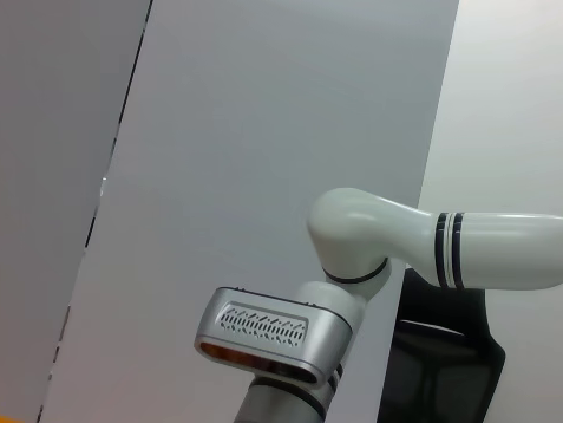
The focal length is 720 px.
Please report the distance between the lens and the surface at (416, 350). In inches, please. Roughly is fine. 93
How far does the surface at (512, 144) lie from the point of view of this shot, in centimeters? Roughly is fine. 265
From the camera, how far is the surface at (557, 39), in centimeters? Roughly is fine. 271
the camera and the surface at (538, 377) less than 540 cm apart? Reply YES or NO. YES
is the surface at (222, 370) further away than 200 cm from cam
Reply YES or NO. NO
